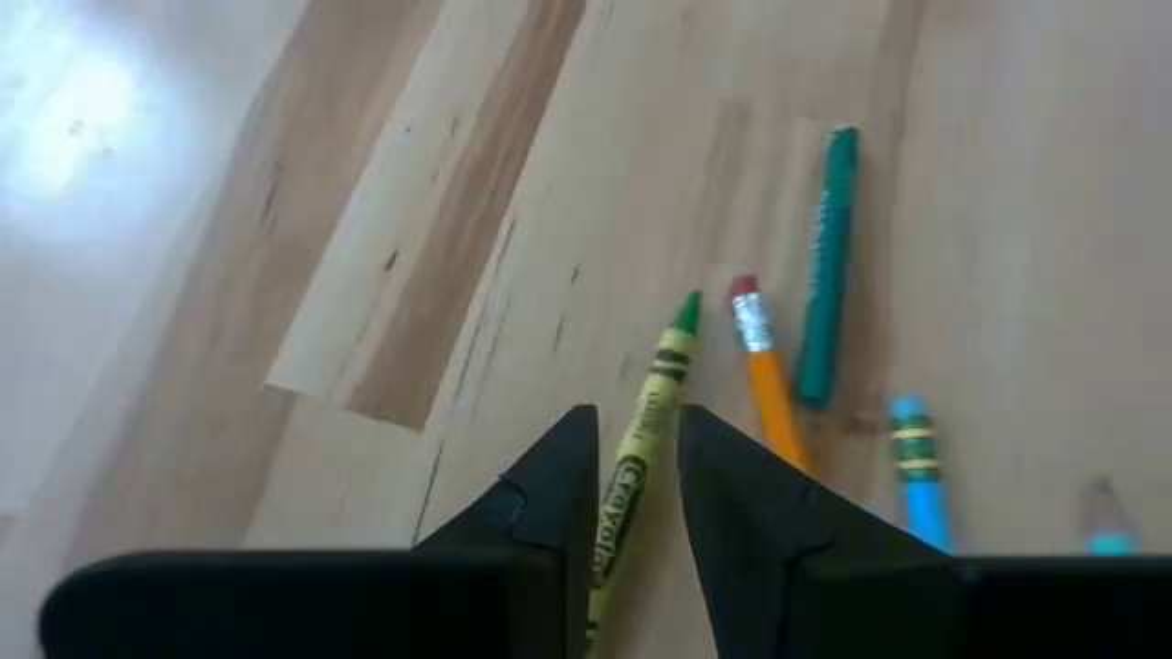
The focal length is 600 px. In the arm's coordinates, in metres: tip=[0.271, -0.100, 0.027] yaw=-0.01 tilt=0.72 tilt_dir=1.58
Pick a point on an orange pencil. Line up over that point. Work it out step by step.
Orange pencil: pixel (751, 310)
Going straight down, the gripper lands at: (636, 462)
Error right in the image ≈ 0.029 m
Error up in the image ≈ 0.036 m
Image right, in the arm's axes = (cos(yaw), sin(yaw)) = (cos(-0.01), sin(-0.01)) = (1.000, -0.010)
Image up, in the arm's axes = (-sin(yaw), cos(yaw)) = (0.010, 1.000)
Move = error right · image right + error up · image up = 0.029 · (1.000, -0.010) + 0.036 · (0.010, 1.000) = (0.029, 0.036) m
Goal = tip + move = (0.271, -0.100) + (0.029, 0.036) = (0.300, -0.064) m
Distance to move = √(0.029² + 0.036²) = 0.046 m
Lined up already (within 0.02 m)? 0.046 ≥ 0.02, so no
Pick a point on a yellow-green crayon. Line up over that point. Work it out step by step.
Yellow-green crayon: pixel (661, 390)
Going straight down, the gripper lands at: (636, 462)
Error right in the image ≈ 0.007 m
Error up in the image ≈ 0.017 m
Image right, in the arm's axes = (cos(yaw), sin(yaw)) = (cos(-0.01), sin(-0.01)) = (1.000, -0.010)
Image up, in the arm's axes = (-sin(yaw), cos(yaw)) = (0.010, 1.000)
Move = error right · image right + error up · image up = 0.007 · (1.000, -0.010) + 0.017 · (0.010, 1.000) = (0.007, 0.017) m
Goal = tip + move = (0.271, -0.100) + (0.007, 0.017) = (0.278, -0.083) m
Distance to move = √(0.007² + 0.017²) = 0.018 m
Lined up already (within 0.02 m)? 0.018 < 0.02, so yes
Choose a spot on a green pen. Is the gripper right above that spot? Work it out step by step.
Green pen: pixel (832, 244)
Going straight down, the gripper lands at: (636, 462)
Error right in the image ≈ 0.050 m
Error up in the image ≈ 0.054 m
Image right, in the arm's axes = (cos(yaw), sin(yaw)) = (cos(-0.01), sin(-0.01)) = (1.000, -0.010)
Image up, in the arm's axes = (-sin(yaw), cos(yaw)) = (0.010, 1.000)
Move = error right · image right + error up · image up = 0.050 · (1.000, -0.010) + 0.054 · (0.010, 1.000) = (0.051, 0.053) m
Goal = tip + move = (0.271, -0.100) + (0.051, 0.053) = (0.322, -0.047) m
Distance to move = √(0.051² + 0.053²) = 0.074 m
Lined up (within 0.02 m)? 0.074 ≥ 0.02, so no
